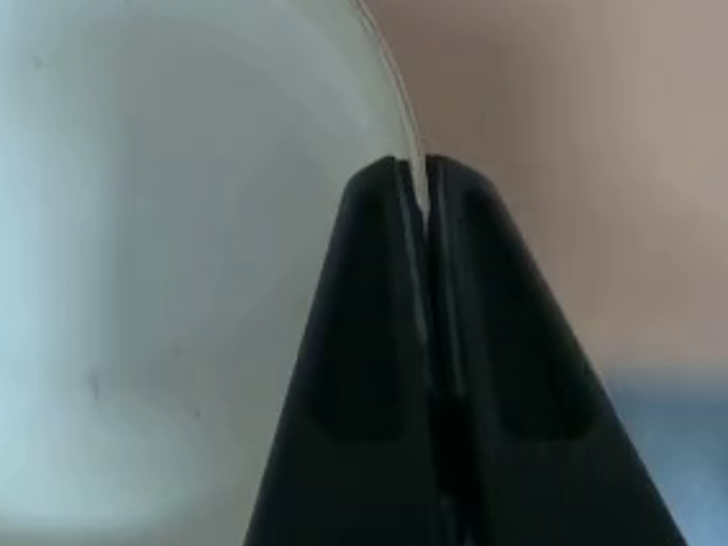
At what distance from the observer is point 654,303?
7.70 inches

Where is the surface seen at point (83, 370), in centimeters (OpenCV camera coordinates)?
(-5.5, 1.9, 16.7)

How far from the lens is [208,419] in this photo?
0.529ft

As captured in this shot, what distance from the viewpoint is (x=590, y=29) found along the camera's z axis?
0.685 ft

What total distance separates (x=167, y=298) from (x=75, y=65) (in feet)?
0.17

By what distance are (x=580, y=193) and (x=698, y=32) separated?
0.05 metres

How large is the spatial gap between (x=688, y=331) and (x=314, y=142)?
0.10 meters

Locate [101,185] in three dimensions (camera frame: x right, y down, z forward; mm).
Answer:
(-52, -18, 165)

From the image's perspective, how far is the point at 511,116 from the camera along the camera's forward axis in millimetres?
210

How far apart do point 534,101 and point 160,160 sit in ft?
0.32

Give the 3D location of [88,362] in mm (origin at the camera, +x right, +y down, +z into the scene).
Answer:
(-54, 17, 167)

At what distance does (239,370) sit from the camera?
0.16 metres

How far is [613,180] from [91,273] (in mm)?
122

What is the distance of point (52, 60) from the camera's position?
0.541 ft

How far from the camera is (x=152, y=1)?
0.16 metres

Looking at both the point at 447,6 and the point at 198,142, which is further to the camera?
the point at 447,6

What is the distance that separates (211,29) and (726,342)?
131 mm

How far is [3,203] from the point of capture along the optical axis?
0.17 metres

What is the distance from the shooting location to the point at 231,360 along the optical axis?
0.16 meters
